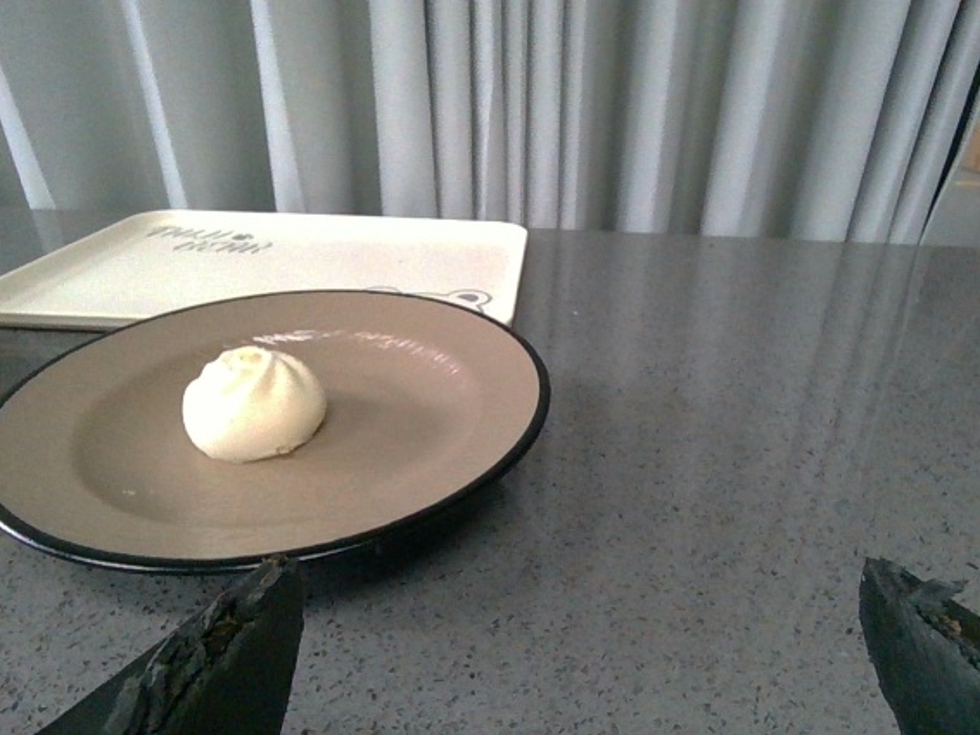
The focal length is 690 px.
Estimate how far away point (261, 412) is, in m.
0.274
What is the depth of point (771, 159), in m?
0.673
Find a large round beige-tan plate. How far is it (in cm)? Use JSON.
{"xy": [85, 466], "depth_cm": 25.9}
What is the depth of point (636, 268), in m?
0.600
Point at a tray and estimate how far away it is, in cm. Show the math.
Location: (154, 263)
Edges: (8, 271), (520, 263)
Apparent size = sqrt((520 - 8)**2 + (271 - 263)**2) = 512 px
Actual size ~ 40.4 cm
Depth = focal length * actual size / apparent size = 690 * 40.4 / 512 = 54.4 cm
